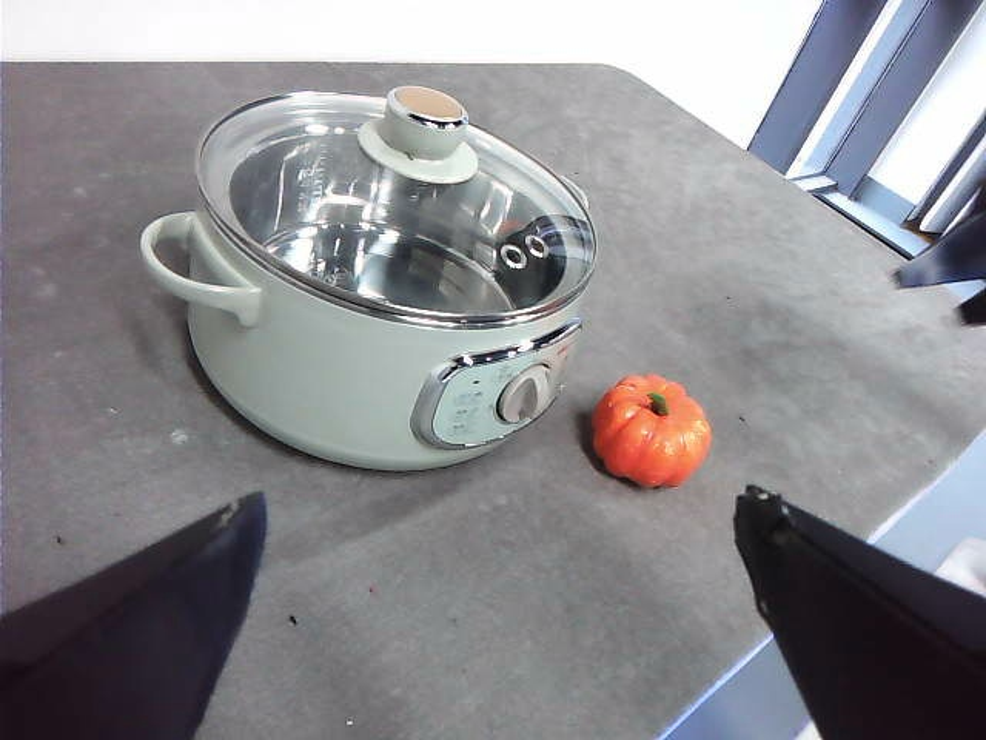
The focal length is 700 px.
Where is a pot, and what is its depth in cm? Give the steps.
Location: (332, 363)
Opposite edges: (197, 149), (552, 403)
Apparent size = √((552 − 197)² + (403 − 149)²) = 437 px
Real size ≈ 24.5 cm
Distance from the camera = focal length × real size / apparent size = 700 × 24.5 / 437 = 39.2 cm
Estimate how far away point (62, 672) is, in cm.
7.9
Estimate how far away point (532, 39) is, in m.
1.083
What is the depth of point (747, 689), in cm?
40.4
